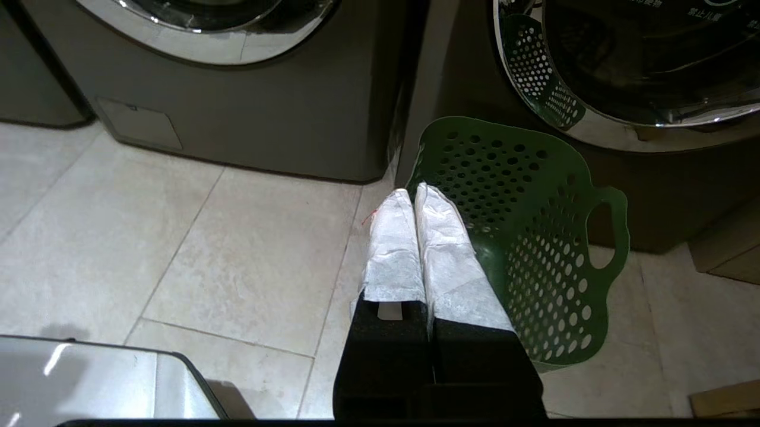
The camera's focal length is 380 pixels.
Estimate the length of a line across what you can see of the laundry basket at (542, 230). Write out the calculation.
Actual size ≈ 36.4 cm
Edges: (460, 117), (607, 319)
Apparent size = sqrt((607 - 460)^2 + (319 - 117)^2) = 250 px
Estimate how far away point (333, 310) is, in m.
0.76
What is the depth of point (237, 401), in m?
0.65
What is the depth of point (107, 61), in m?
0.71
